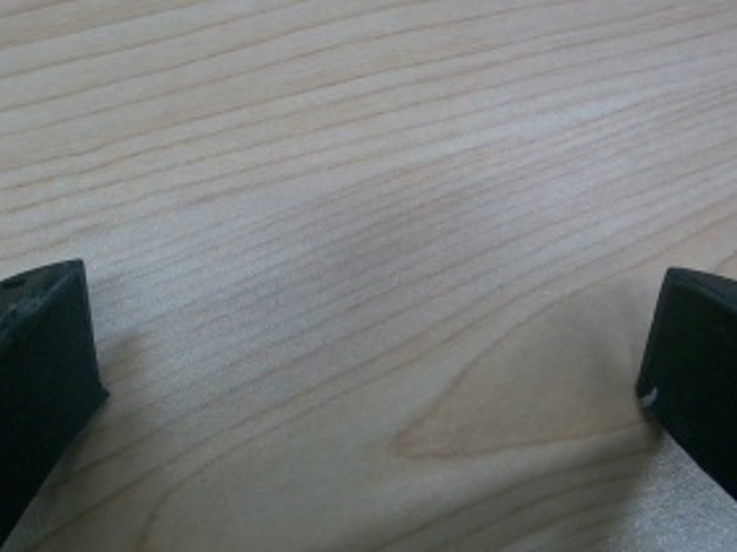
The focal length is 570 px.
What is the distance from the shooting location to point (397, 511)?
92mm

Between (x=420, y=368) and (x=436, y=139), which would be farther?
(x=436, y=139)

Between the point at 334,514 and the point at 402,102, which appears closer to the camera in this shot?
the point at 334,514

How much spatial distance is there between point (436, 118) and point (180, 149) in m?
0.055

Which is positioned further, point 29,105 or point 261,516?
point 29,105

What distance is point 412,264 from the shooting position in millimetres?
110

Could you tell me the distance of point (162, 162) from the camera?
114 mm

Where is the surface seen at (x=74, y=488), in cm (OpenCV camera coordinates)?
(-4.8, 3.5, 8.8)

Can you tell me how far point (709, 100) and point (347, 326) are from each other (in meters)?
0.097

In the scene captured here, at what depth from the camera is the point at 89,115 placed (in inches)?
4.60

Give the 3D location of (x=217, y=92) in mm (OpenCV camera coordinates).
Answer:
(-34, -41, 122)

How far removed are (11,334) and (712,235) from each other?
124 mm

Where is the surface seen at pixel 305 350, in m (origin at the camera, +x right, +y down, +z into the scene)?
(-0.011, 0.013, 0.101)

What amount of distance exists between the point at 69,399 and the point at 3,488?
0.015 m

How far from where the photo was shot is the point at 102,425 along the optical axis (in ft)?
0.302

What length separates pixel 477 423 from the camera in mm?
99

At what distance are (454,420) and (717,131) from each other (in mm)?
88

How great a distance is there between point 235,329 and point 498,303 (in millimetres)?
49

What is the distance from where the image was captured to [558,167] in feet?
0.398

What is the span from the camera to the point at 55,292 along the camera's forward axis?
72 millimetres

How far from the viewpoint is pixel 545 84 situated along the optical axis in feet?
0.427
